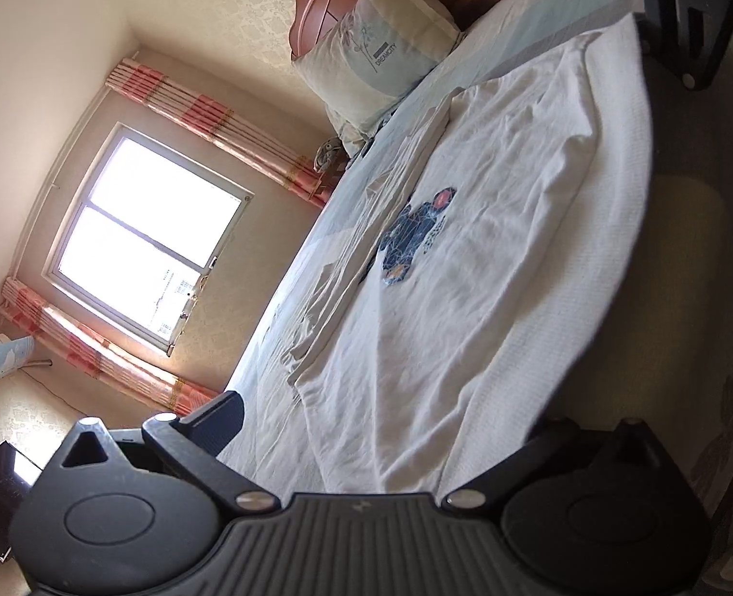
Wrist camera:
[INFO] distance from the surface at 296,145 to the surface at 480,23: 211.3 centimetres
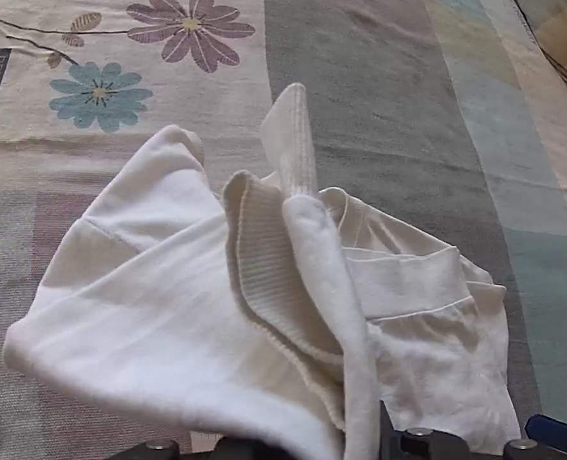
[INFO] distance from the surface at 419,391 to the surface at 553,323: 22.4 centimetres
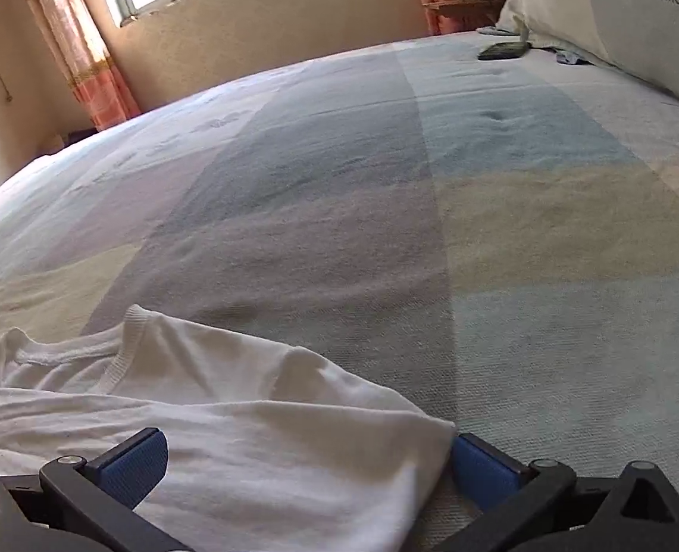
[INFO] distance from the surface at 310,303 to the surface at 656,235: 22.2 centimetres
